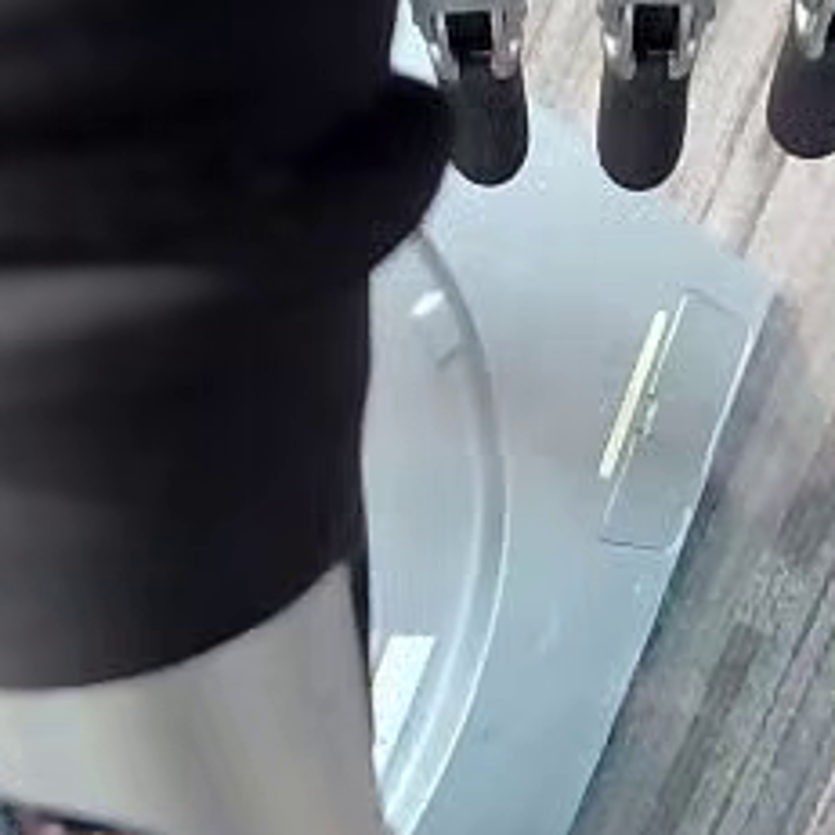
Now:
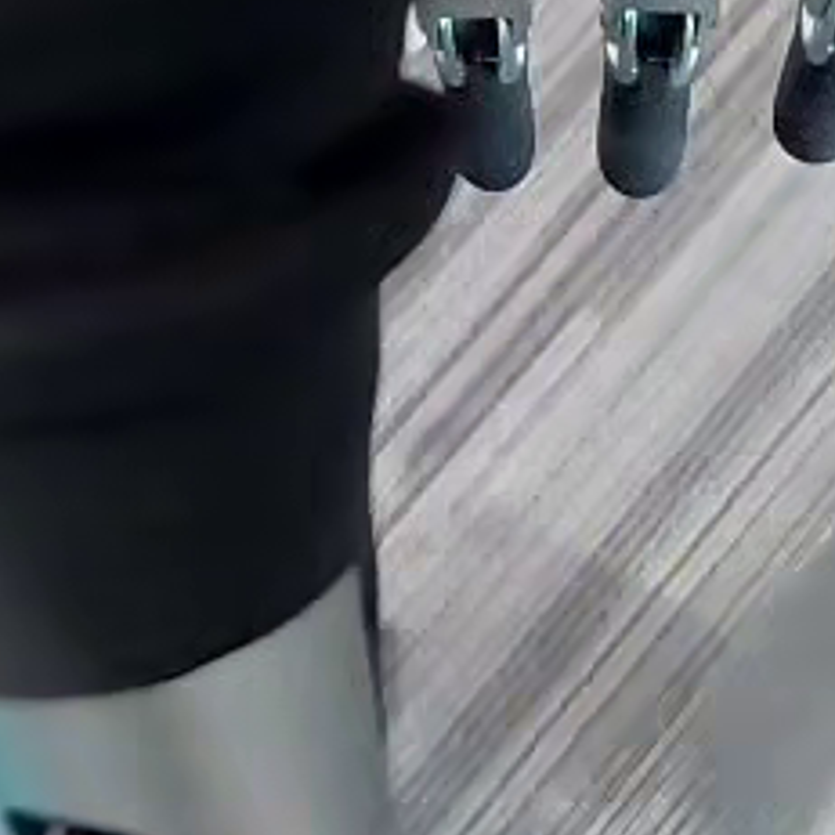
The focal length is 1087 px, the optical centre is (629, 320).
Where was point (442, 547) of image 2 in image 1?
[793, 217]
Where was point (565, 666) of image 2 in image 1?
out of view
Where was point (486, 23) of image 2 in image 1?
on the gripper
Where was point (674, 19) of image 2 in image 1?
on the gripper
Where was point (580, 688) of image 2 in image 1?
out of view
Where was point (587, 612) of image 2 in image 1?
out of view
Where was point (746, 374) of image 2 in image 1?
out of view
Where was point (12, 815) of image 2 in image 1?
on the gripper
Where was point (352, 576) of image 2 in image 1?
on the gripper
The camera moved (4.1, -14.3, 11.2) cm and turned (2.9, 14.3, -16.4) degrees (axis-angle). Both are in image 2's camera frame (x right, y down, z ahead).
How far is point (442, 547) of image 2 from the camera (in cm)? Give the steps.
Match in image 1: (793, 217)
Lens distortion: small
Corrected for the turn = (793, 217) rotated by (-2.9, -14.3, 16.4) degrees = (538, 284)
Parallax in y = 284 - 547 = -263 px
Pixels from centre = 284 - 320 = -36 px
Depth = (focal length × move down - pixels from centre × move ahead) / parallax = (1087 × (-14.3) - (-36) × 11.2) / (-263) = (-15544.1 - (-403.2)) / (-263) = -15140.9 / (-263) = 57.6 cm
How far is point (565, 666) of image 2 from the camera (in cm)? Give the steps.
Match in image 1: out of view, so can't triangulate
Estimated depth ≈ 54.4 cm
